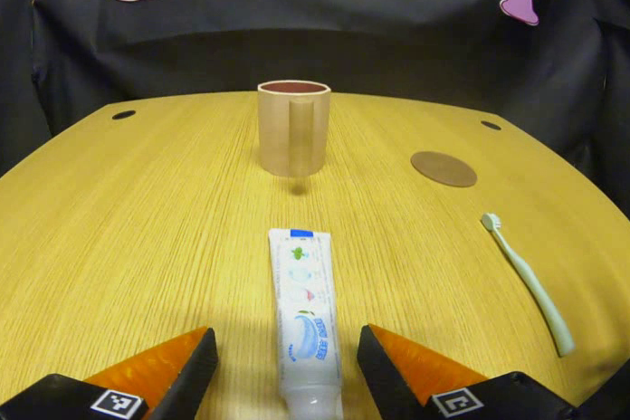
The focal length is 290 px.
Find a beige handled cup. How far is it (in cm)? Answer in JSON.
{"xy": [293, 128], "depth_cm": 26.3}
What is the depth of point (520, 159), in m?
0.438
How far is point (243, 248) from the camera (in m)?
0.236
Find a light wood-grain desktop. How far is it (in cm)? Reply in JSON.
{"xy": [94, 248], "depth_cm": 22.3}
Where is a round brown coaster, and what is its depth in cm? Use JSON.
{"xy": [443, 169], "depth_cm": 36.6}
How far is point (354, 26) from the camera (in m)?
0.530
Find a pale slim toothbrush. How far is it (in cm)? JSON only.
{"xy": [529, 281], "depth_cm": 19.2}
